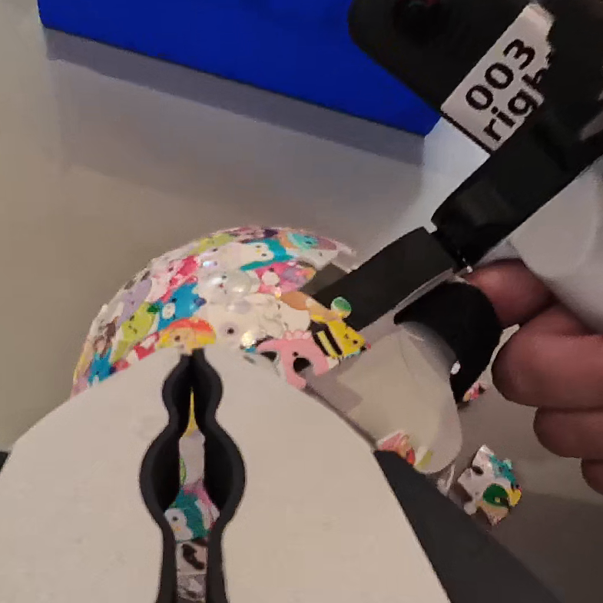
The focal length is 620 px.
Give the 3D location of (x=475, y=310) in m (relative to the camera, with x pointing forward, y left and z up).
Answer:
(0.194, -0.048, -0.005)

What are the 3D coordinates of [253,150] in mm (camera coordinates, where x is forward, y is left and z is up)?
(401, 35, 88)

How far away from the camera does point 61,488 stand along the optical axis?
80 millimetres

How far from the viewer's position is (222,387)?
4.29 inches

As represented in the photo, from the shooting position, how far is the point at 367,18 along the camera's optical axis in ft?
0.768

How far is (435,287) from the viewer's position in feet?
0.648

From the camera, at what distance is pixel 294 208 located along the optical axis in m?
0.381

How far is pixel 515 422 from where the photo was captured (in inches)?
13.17

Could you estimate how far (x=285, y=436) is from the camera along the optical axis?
97 millimetres

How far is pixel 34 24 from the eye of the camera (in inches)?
16.17

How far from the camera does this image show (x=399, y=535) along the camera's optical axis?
80 mm

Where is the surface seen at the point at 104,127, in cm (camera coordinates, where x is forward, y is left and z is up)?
(37.4, 12.1, 10.0)
